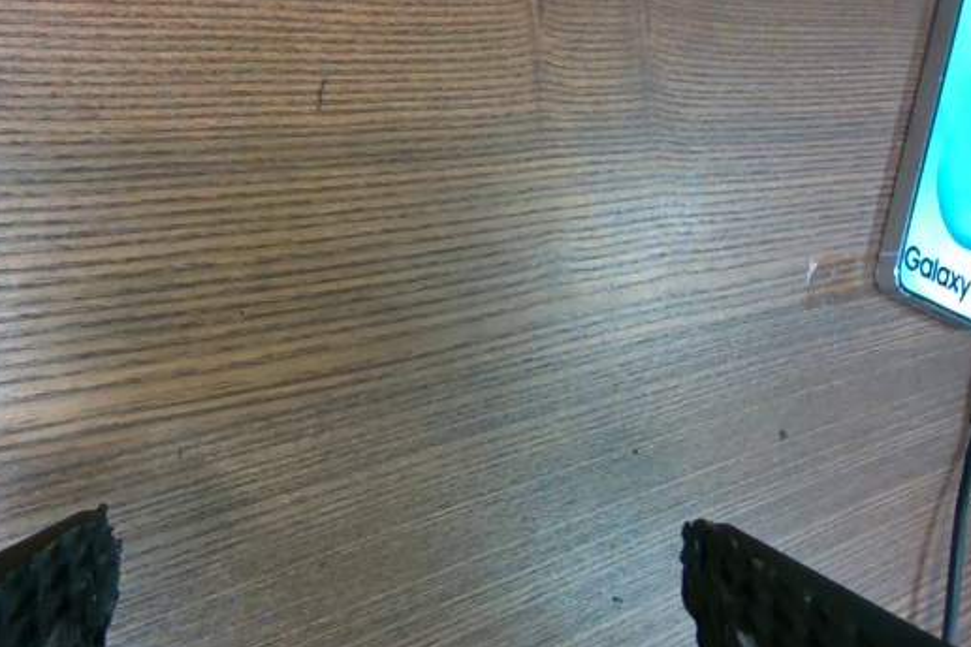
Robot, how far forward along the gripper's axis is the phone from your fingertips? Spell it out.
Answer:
fourteen centimetres
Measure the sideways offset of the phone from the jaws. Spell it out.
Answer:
right: twenty centimetres
